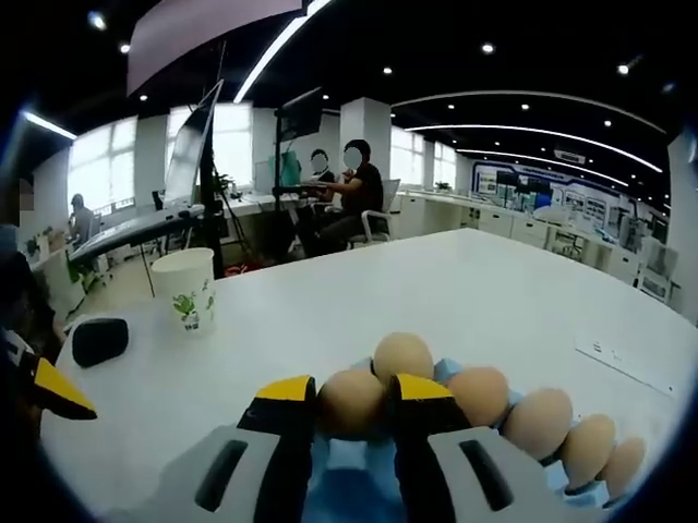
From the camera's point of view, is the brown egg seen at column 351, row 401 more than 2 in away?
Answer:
Yes
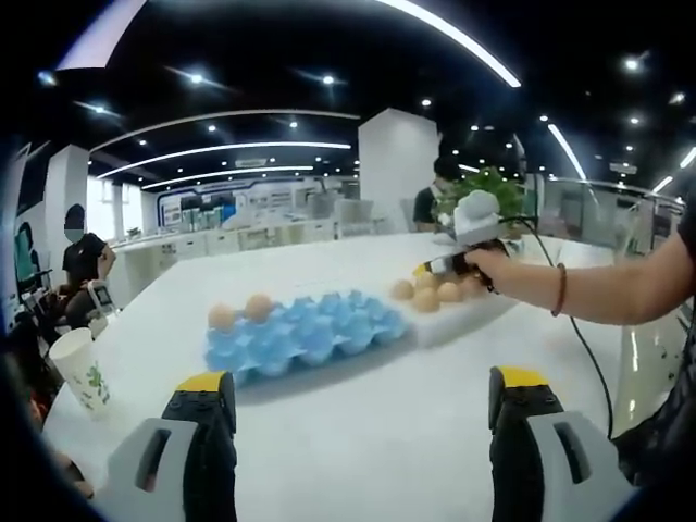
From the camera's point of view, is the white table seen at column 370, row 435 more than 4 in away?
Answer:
Yes
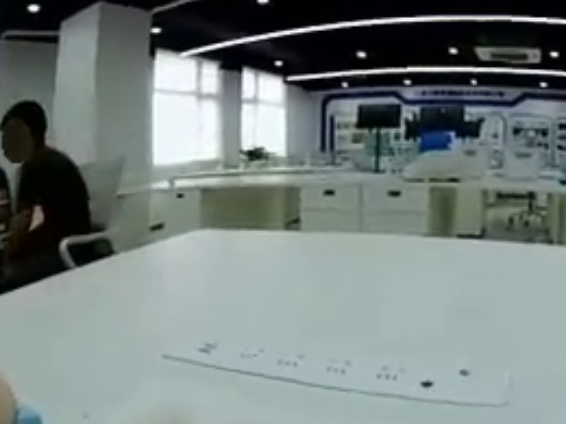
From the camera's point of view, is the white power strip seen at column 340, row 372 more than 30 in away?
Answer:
No
